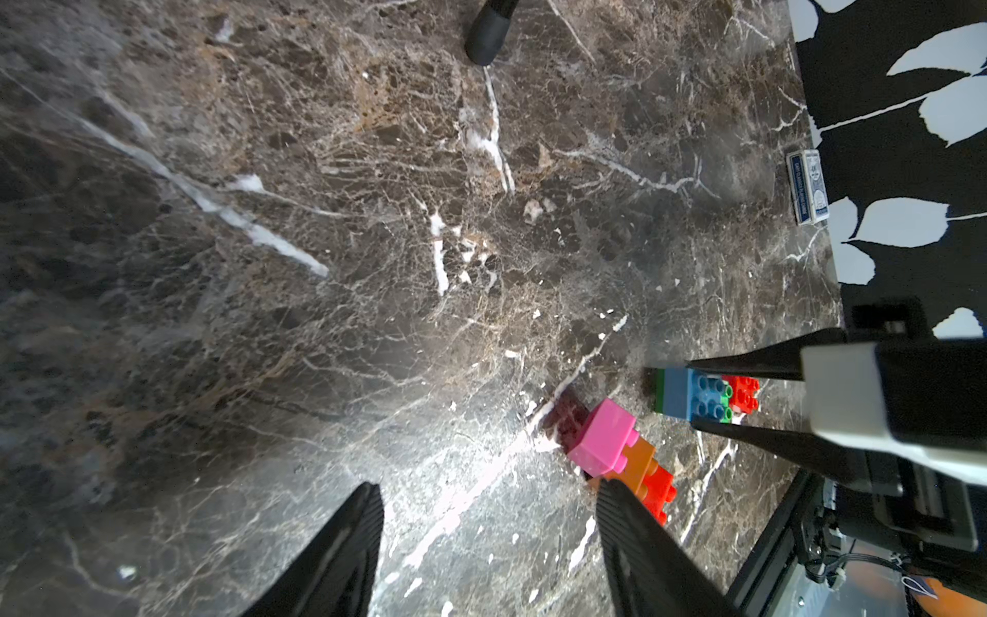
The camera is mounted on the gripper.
**Question:** How far must I translate sideways so my jaws align with the pink brick?
**Answer:** Right by 6.8 cm

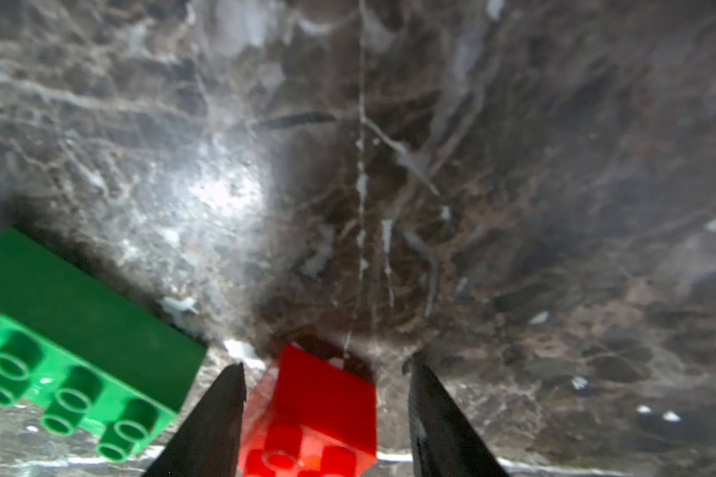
**Question:** How far must I translate sideways so my jaws align with the lego located at (82, 353)?
**Answer:** Left by 6.2 cm

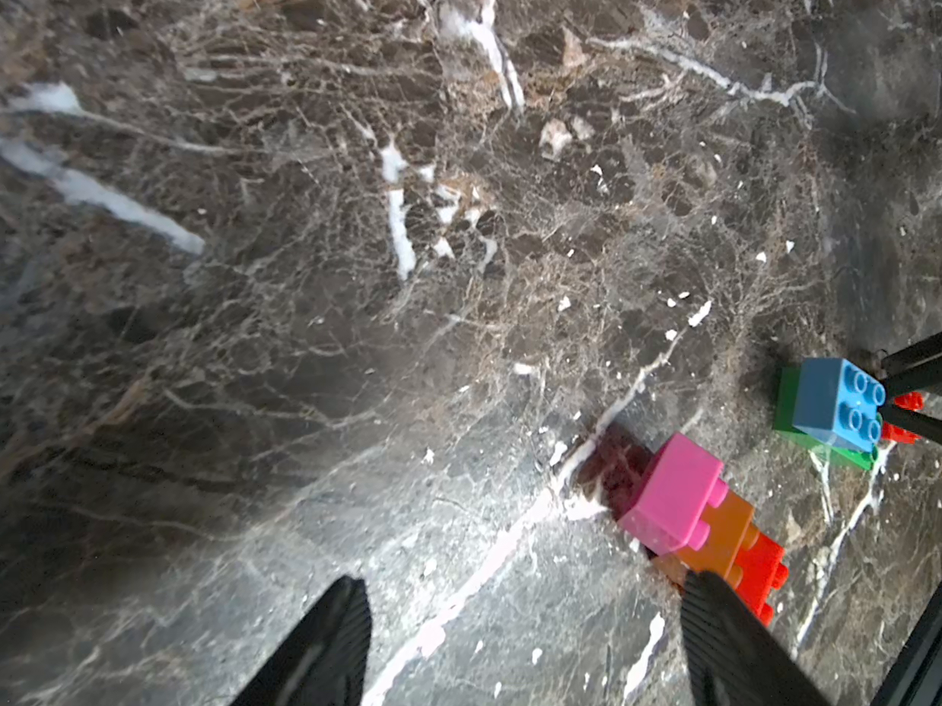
**Question:** How far must I translate sideways so my jaws align with the pink brick?
**Answer:** Right by 5.6 cm

